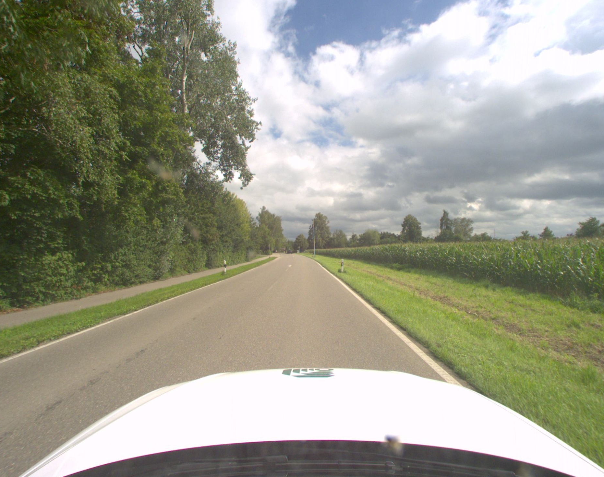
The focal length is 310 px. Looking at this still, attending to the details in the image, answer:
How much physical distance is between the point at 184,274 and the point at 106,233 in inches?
468

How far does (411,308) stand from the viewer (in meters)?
7.95

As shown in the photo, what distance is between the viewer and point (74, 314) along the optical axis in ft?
28.5

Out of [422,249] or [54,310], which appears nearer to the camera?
[54,310]

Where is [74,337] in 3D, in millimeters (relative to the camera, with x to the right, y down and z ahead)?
(-4337, 1862, 5945)

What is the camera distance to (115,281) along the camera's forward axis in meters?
16.7

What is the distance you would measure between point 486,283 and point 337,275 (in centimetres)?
763

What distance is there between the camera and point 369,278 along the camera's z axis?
1687 centimetres

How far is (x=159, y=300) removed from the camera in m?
10.0

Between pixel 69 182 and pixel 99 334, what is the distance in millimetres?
8406

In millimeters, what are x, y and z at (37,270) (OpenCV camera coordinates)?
(-9139, 1110, 10876)

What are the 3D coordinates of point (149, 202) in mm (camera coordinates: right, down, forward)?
(-7837, -1825, 16219)

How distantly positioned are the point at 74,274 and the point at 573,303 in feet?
58.0

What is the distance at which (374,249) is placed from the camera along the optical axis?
38892 millimetres

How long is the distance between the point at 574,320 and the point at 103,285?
18766 millimetres

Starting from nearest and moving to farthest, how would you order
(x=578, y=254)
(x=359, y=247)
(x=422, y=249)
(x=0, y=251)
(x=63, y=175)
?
(x=0, y=251) → (x=578, y=254) → (x=63, y=175) → (x=422, y=249) → (x=359, y=247)

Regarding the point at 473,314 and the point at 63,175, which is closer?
the point at 473,314

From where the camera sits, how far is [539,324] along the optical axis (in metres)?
6.92

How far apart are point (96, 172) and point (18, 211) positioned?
2349 millimetres

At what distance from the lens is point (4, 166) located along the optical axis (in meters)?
10.7

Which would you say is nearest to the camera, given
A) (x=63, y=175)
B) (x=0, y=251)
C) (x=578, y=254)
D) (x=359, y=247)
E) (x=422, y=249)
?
(x=0, y=251)

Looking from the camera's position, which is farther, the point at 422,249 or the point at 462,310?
the point at 422,249

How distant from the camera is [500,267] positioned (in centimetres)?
1401
